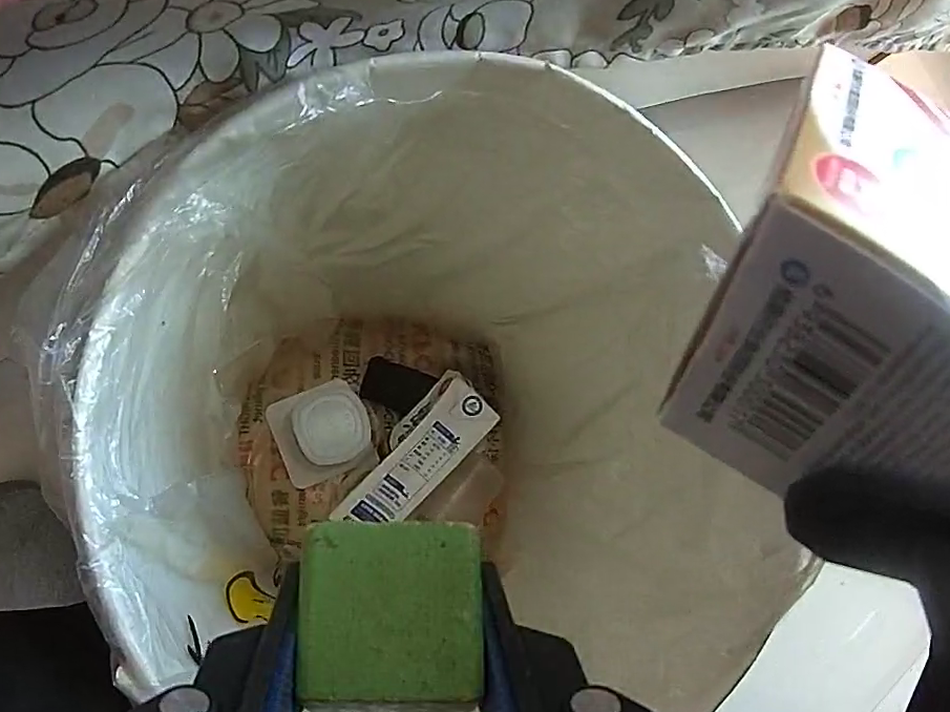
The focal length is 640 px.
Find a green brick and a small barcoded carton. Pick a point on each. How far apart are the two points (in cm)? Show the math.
Green brick: pixel (392, 598), depth: about 9.7 cm
Small barcoded carton: pixel (916, 313), depth: about 4.3 cm
Offset across the image: about 6.0 cm
Depth offset = 9.7 - 4.3 = 5.4 cm
Straight-line distance = sqrt(offset across the image^2 + depth offset^2) = sqrt(6.0^2 + 5.4^2) = 8.1 cm
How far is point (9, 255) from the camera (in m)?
0.164
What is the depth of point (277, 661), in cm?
8.9
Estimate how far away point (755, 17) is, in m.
0.190
